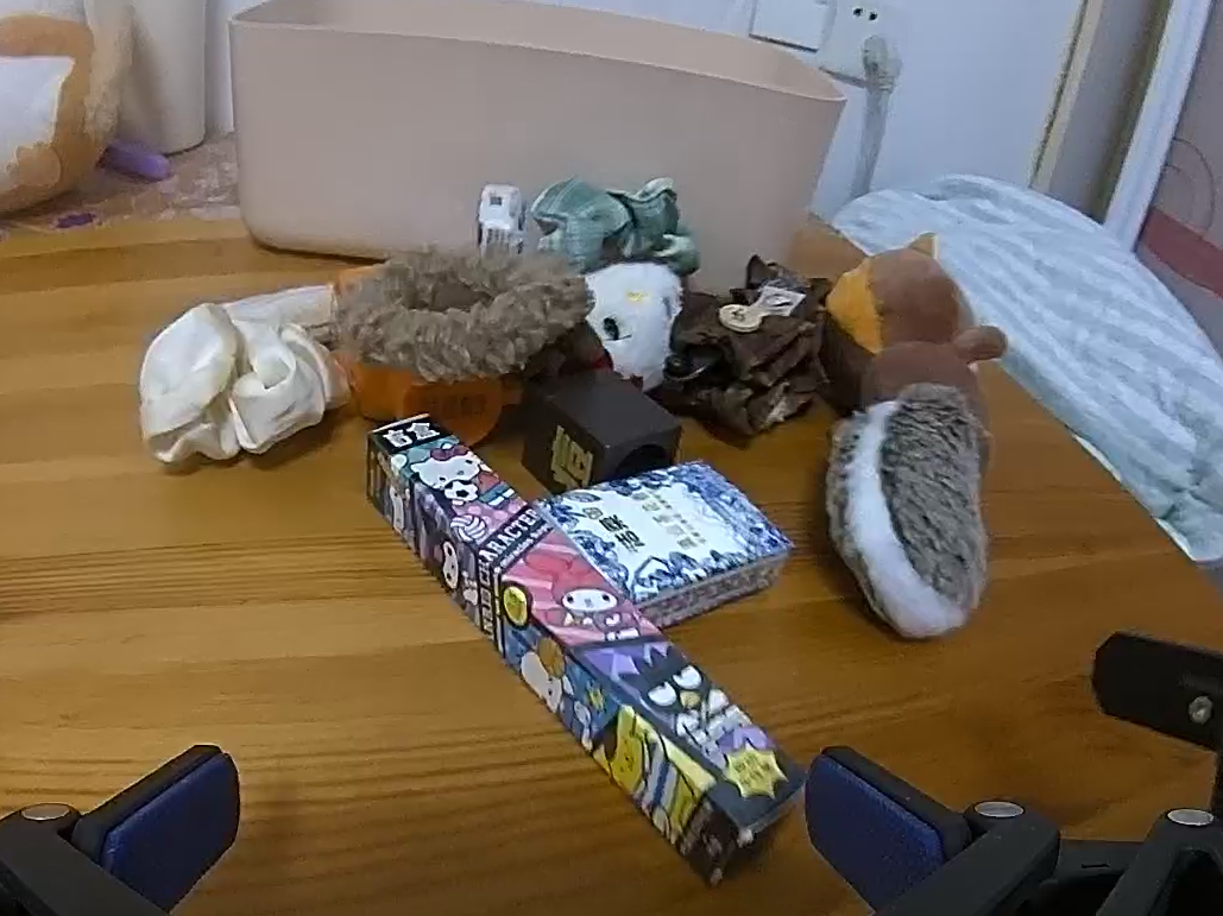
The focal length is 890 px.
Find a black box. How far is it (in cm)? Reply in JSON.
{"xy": [598, 444], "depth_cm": 26.3}
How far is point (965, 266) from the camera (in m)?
0.54
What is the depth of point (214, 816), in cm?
12.7
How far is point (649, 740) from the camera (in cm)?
19.1
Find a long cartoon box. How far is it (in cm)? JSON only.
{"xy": [586, 646], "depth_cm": 20.9}
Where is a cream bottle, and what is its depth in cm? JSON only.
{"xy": [164, 29], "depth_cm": 47.1}
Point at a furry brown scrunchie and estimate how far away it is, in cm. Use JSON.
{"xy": [455, 314], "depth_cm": 25.1}
